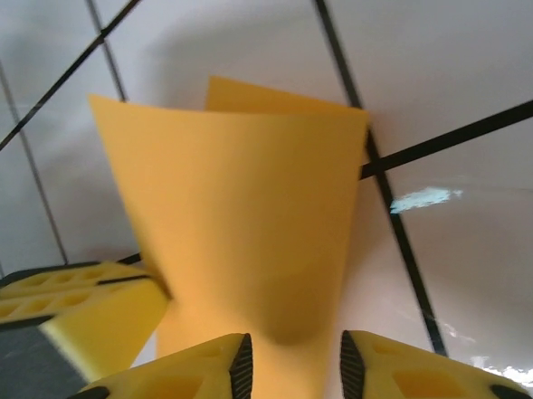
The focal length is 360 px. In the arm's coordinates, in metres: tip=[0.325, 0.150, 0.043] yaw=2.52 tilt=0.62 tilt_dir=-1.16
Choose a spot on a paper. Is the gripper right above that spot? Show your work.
Paper: pixel (238, 190)
Where the gripper would land: (348, 306)
Gap right in the picture ≈ -0.034 m
Gap up in the picture ≈ 0.040 m
Picture right, in the arm's axes = (cos(yaw), sin(yaw)) = (cos(2.52), sin(2.52)) = (-0.813, 0.582)
Picture up, in the arm's axes = (-sin(yaw), cos(yaw)) = (-0.582, -0.813)
Move = gap right × picture right + gap up × picture up = -0.034 × (-0.813, 0.582) + 0.040 × (-0.582, -0.813) = (0.004, -0.052) m
Goal = tip + move = (0.325, 0.150) + (0.004, -0.052) = (0.329, 0.098) m
Length of the move = √(0.004² + (-0.052)²) = 0.052 m
Lined up (within 0.02 m)? 0.052 ≥ 0.02, so no
